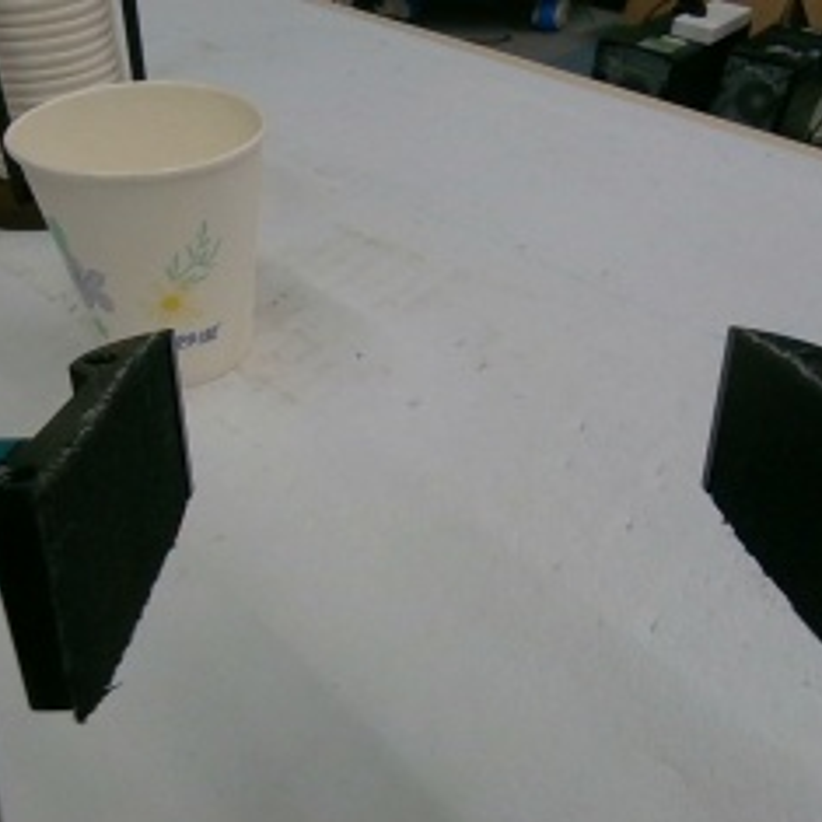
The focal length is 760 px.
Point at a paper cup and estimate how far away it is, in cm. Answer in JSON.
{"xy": [138, 148], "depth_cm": 25.1}
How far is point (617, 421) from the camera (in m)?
0.254
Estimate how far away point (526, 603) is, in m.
0.201
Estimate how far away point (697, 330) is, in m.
0.295
